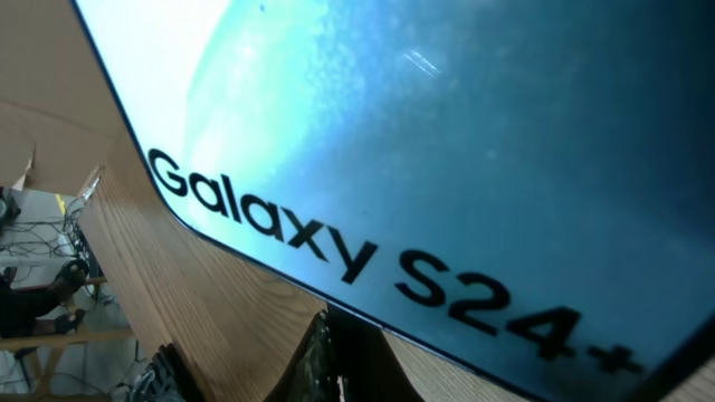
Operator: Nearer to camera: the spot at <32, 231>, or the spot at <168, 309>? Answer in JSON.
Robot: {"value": "spot at <168, 309>"}
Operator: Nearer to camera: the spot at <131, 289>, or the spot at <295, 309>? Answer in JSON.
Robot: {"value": "spot at <295, 309>"}
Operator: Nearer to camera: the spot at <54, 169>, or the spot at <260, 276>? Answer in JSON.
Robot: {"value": "spot at <260, 276>"}
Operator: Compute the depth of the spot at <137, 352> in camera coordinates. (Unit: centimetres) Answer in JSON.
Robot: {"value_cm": 180.3}
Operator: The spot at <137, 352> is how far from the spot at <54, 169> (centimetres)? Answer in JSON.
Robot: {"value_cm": 148.9}
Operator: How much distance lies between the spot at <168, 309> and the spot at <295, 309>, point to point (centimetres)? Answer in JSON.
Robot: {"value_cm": 24.7}
